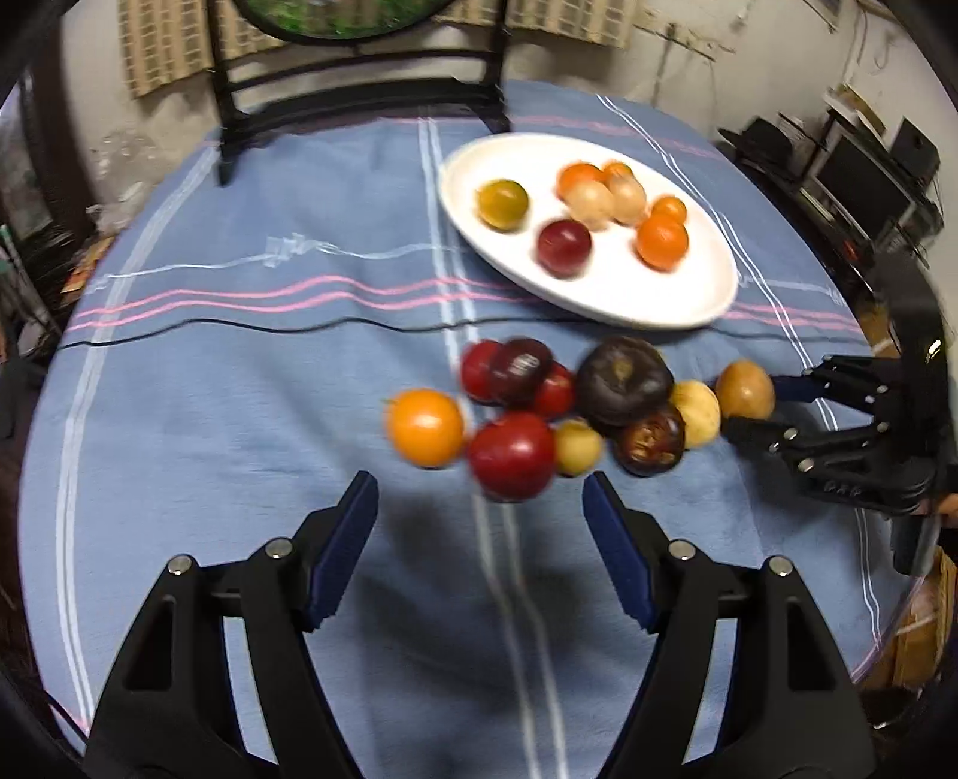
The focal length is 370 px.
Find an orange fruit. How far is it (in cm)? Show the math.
Pixel: (425, 426)
Edge pixels: (422, 388), (428, 469)
Size in pixels = sqrt((428 - 422)^2 + (469 - 388)^2) = 81 px
True size: about 3.8 cm
Depth = focal length * true size / size in pixels = 370 * 3.8 / 81 = 17.4 cm
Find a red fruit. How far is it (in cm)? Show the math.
Pixel: (511, 456)
Edge pixels: (475, 480), (554, 436)
Size in pixels = sqrt((554 - 475)^2 + (480 - 436)^2) = 90 px
True size: about 4.0 cm
Depth = focal length * true size / size in pixels = 370 * 4.0 / 90 = 16.4 cm
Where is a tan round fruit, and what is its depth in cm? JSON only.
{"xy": [745, 390], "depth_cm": 18.0}
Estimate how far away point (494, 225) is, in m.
0.251
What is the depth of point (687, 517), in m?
0.173
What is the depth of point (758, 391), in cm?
17.7
